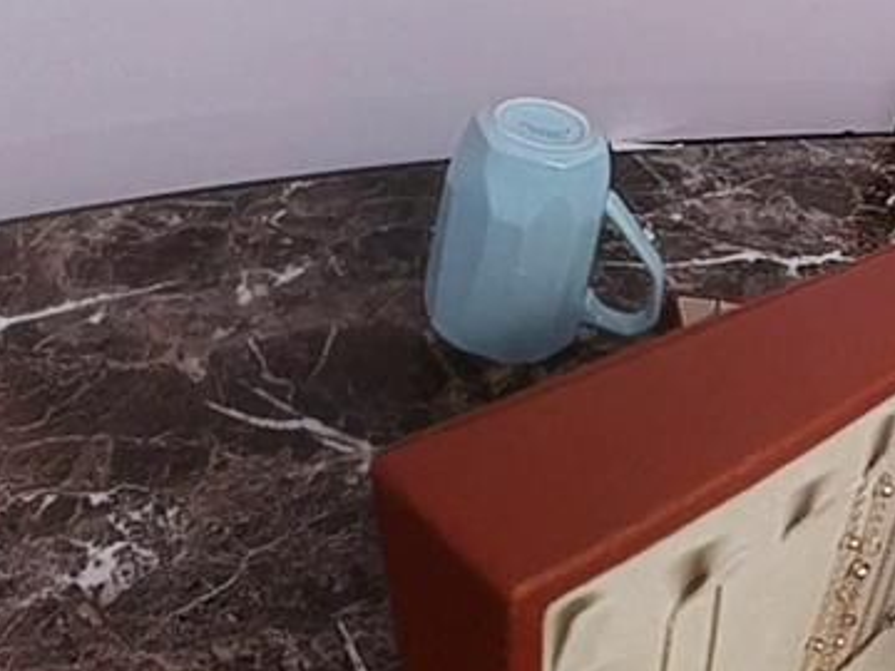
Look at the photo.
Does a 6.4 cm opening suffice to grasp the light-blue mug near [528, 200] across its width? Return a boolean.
false

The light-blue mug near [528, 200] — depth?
36.2 cm

